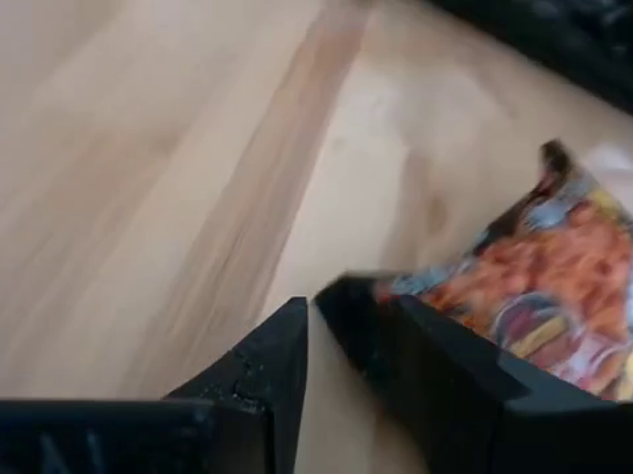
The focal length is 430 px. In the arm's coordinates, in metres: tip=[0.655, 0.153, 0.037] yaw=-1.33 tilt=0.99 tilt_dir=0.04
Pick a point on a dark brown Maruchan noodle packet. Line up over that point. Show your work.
Dark brown Maruchan noodle packet: at (565, 287)
Going straight down, the gripper lands at: (330, 332)
Error right in the image: about 0.063 m
Error up in the image: about 0.011 m
Image right, in the arm's axes = (cos(yaw), sin(yaw)) = (cos(-1.33), sin(-1.33)) = (0.238, -0.971)
Image up, in the arm's axes = (-sin(yaw), cos(yaw)) = (0.971, 0.238)
Move = error right * image right + error up * image up = 0.063 * (0.238, -0.971) + 0.011 * (0.971, 0.238) = (0.026, -0.059) m
Goal = tip + move = (0.655, 0.153) + (0.026, -0.059) = (0.681, 0.094) m
Distance to move = sqrt(0.026^2 + (-0.059)^2) = 0.064 m
Lined up before moving (within 0.02 m)? 0.064 >= 0.02, so no
